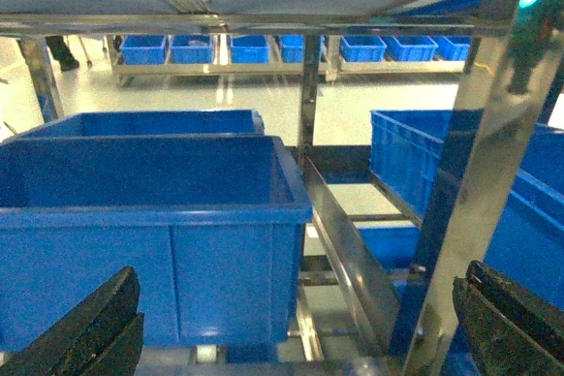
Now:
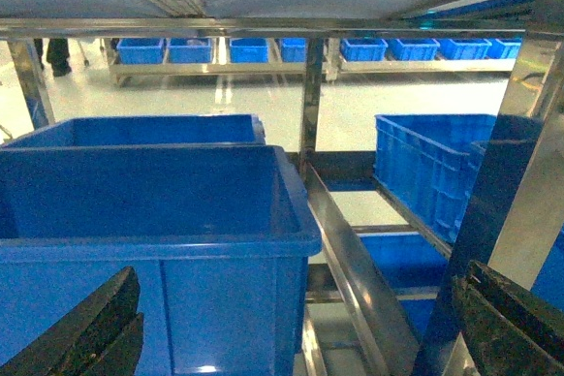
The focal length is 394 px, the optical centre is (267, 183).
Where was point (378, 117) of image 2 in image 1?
[373, 112]
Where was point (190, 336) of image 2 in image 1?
[195, 299]
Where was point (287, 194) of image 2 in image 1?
[283, 174]
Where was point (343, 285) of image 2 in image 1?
[337, 266]
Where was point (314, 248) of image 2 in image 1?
[305, 216]
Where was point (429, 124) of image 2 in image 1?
[423, 120]
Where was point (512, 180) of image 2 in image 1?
[470, 146]
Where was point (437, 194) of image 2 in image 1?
[426, 182]
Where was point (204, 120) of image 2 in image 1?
[206, 114]
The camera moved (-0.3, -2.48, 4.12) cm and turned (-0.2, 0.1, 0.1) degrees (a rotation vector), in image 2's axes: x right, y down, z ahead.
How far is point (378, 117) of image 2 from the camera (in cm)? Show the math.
In image 1: (373, 112)
Lens distortion: small
Corrected for the turn = (373, 112) rotated by (0.2, -0.1, -0.1) degrees = (372, 110)
Parallax in y = 110 - 117 = -7 px, too small to triangulate
Depth by eye: about 97.4 cm
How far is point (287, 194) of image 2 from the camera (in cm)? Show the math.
In image 1: (283, 174)
Lens distortion: small
Corrected for the turn = (283, 174) rotated by (0.2, -0.1, -0.1) degrees = (282, 173)
Parallax in y = 173 - 194 = -21 px
Pixels from centre = 173 - 183 = -10 px
Depth = (focal length * move down - pixels from centre * move ahead) / parallax = (394 * (-2.48) - (-10) * 4.12) / (-21) = (-977.12 - (-41.2)) / (-21) = -935.92 / (-21) = 44.6 cm
